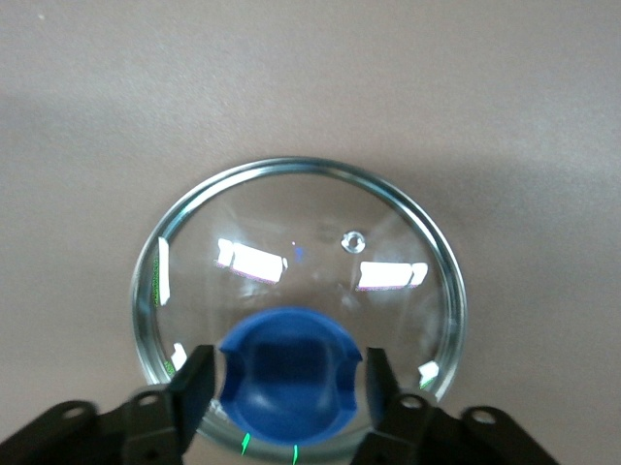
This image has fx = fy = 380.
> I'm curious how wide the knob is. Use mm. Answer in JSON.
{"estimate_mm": 52}
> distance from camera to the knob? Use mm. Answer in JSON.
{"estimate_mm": 152}
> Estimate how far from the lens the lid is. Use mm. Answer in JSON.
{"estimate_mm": 191}
